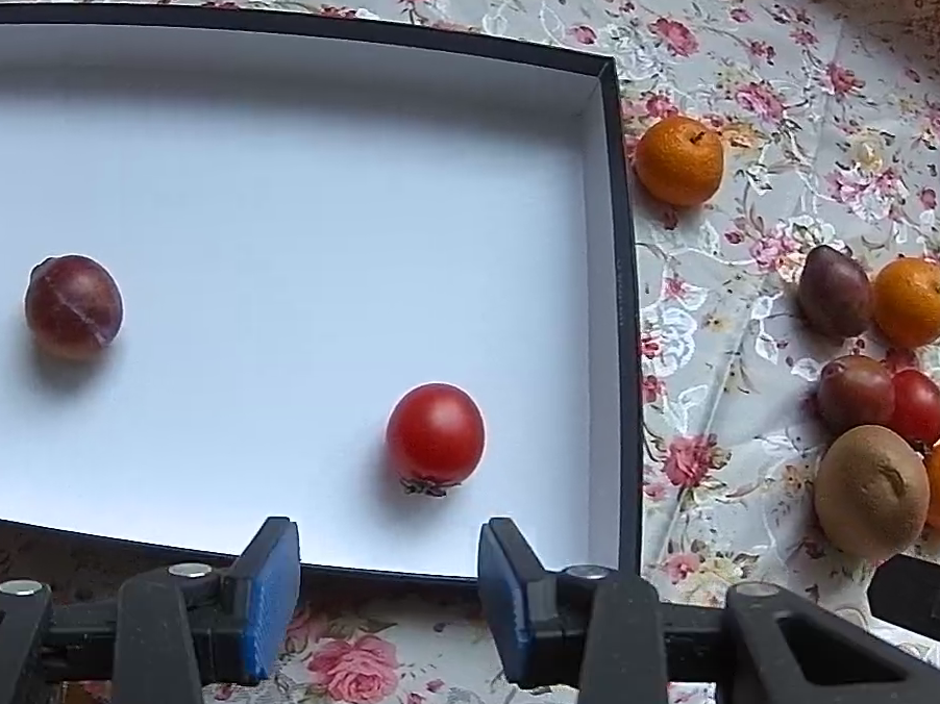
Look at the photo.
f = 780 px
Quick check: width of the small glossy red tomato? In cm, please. 3.4 cm
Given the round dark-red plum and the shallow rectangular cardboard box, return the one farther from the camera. the shallow rectangular cardboard box
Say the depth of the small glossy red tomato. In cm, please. 25.7 cm
